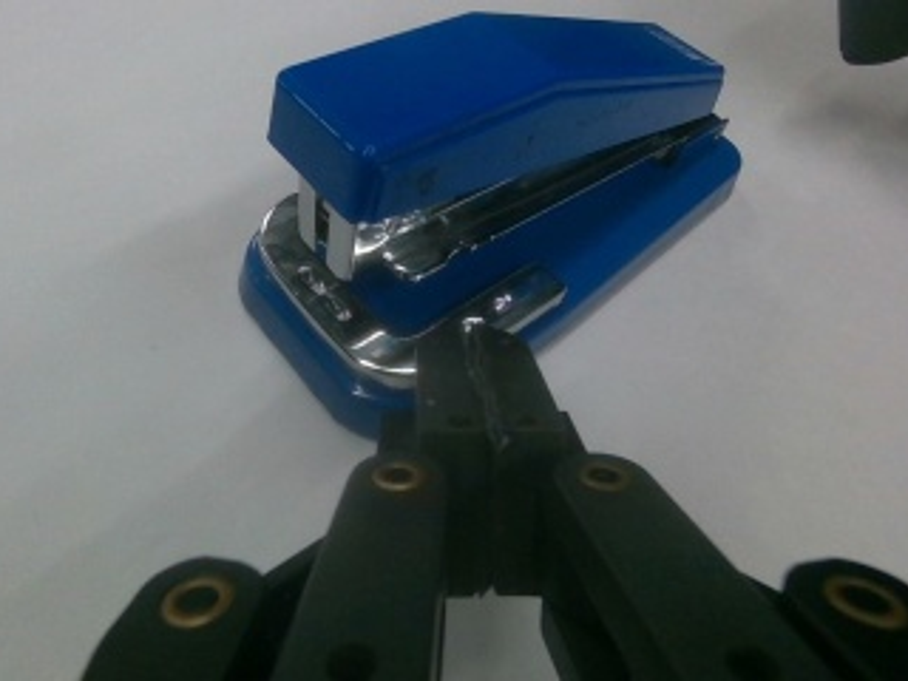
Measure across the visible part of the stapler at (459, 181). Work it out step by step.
True size ≈ 11.2 cm
Edges: (242, 297), (698, 55)
Apparent size = √((698 - 242)² + (297 - 55)²) = 516 px
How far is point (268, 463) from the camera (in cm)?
11.4
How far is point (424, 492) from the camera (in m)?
0.068
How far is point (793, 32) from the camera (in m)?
0.233
